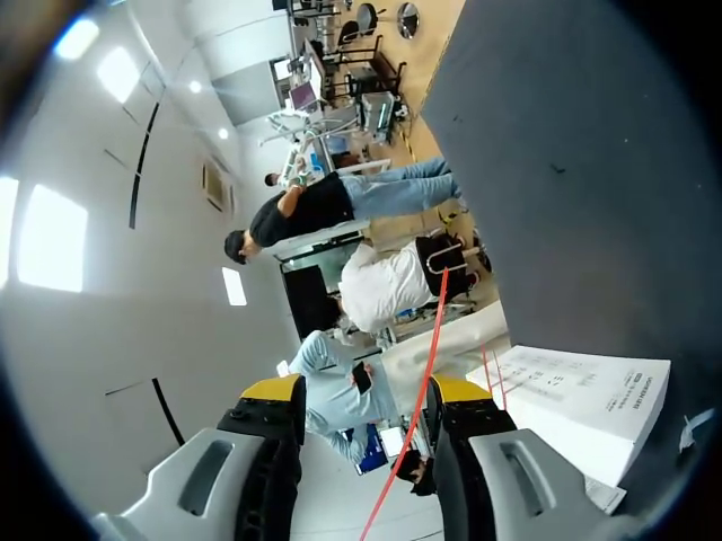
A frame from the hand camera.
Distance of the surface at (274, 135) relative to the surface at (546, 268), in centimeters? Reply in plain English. distance from the surface at (546, 268) to the surface at (274, 135) is roughly 282.8 cm
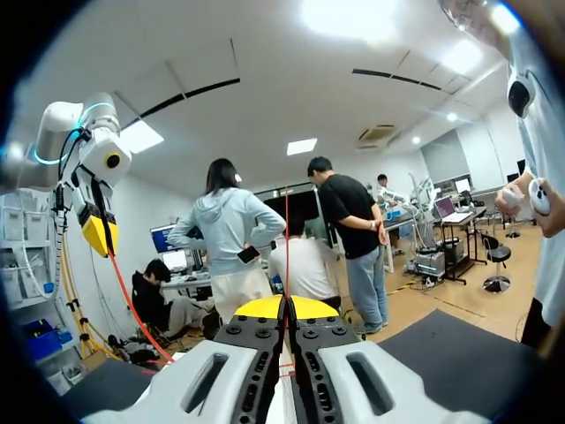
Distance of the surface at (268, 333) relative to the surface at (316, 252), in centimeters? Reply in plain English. distance from the surface at (316, 252) to the surface at (268, 333) is roughly 136.1 cm
